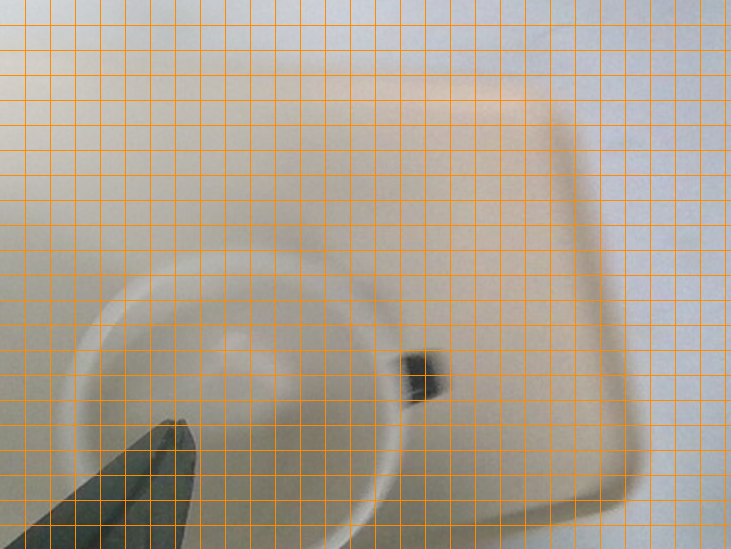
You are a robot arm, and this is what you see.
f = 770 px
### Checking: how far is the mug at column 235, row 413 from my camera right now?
0.299 metres

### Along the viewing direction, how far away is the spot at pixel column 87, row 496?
0.085 metres

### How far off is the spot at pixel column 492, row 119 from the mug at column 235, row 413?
0.209 metres

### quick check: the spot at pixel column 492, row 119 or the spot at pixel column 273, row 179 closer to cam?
The spot at pixel column 273, row 179

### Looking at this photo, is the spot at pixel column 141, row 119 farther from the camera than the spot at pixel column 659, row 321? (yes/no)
No

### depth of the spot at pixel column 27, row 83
0.324 metres

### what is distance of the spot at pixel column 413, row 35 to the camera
0.409 metres

